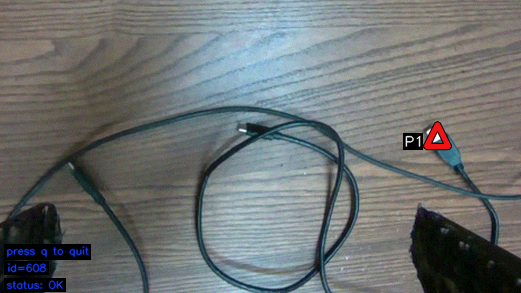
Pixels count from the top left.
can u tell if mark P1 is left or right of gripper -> Right.
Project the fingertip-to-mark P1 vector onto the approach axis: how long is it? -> 8.3 inches.
